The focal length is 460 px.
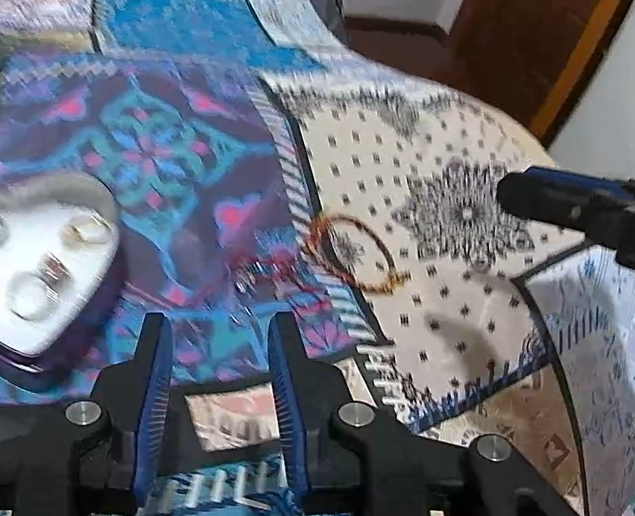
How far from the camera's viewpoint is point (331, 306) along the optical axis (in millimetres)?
248

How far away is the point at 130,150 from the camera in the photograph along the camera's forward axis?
9.65 inches

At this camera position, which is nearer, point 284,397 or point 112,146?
point 284,397

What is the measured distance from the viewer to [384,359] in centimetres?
23.0

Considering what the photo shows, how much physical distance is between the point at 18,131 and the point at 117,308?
0.426ft

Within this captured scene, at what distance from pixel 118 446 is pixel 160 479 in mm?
102

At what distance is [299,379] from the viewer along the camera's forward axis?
0.095 meters

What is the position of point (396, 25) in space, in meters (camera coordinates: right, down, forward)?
(0.425, -1.089, 1.984)

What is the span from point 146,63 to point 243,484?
0.289 meters

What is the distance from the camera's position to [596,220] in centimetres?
14.9

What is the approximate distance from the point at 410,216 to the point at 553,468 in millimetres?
196

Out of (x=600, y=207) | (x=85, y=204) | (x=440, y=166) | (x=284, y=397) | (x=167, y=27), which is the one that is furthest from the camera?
(x=167, y=27)

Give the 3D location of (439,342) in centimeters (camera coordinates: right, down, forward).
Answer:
(7.3, 5.0, 26.3)

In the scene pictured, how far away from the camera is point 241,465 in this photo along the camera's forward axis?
0.573 ft

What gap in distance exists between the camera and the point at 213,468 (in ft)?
0.551

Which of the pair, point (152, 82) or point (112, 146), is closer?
point (112, 146)

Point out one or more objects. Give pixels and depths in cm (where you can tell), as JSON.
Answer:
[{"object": "thin brown beaded bracelet", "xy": [352, 250]}, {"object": "purple heart-shaped tin", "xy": [24, 269], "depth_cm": 16.6}]

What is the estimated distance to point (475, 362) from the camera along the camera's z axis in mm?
256
